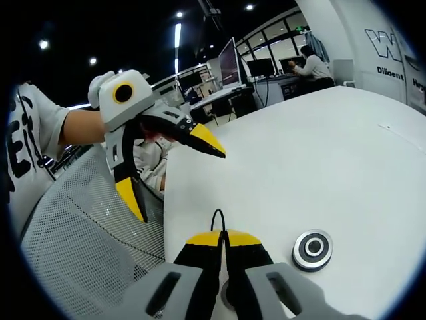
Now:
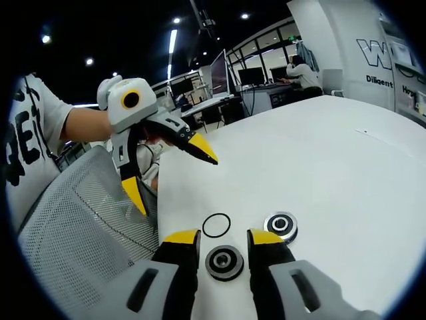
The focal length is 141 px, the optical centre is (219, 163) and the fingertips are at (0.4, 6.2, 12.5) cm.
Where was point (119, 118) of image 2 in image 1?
[112, 115]
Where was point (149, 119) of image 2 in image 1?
[145, 114]
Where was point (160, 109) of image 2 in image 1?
[158, 101]
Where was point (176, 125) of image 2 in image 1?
[175, 116]
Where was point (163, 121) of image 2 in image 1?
[161, 114]
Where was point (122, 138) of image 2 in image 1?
[117, 136]
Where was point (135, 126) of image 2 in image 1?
[130, 122]
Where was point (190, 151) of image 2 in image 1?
[192, 145]
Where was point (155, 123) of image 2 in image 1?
[152, 116]
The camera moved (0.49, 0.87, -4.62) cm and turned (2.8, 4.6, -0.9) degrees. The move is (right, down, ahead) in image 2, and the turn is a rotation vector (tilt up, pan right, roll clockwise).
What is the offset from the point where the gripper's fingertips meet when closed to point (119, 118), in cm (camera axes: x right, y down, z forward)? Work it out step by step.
In image 1: (112, 115)
Lens distortion: too large to triangulate
Depth ≈ 14.9 cm
Right of the camera ≈ -13.5 cm
Down from the camera ≈ -6.2 cm
From the fingertips = (right, down, depth) − fingertips = (-13.5, -6.2, 14.9) − (0.4, 6.2, 12.5) = (-13.9, -12.4, 2.4) cm
Between the fingers? no
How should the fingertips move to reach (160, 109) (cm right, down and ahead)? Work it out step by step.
In image 1: (158, 101)
Lens distortion: too large to triangulate
Depth ≈ 20.0 cm
Right of the camera ≈ -9.3 cm
Down from the camera ≈ -8.8 cm
From the fingertips = (right, down, depth) − fingertips = (-9.3, -8.8, 20.0) − (0.4, 6.2, 12.5) = (-9.7, -15.0, 7.5) cm
Between the fingers? no
